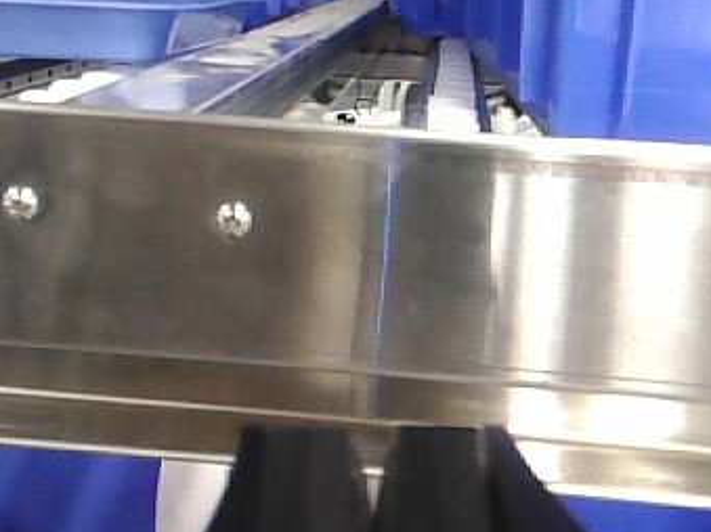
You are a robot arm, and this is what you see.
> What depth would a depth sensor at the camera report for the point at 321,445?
The point at 321,445 has a depth from the camera of 107 mm.
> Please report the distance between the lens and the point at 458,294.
The depth of the point at 458,294 is 265 mm.
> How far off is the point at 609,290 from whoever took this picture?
From the viewpoint of this photo, the point at 609,290 is 263 mm away.
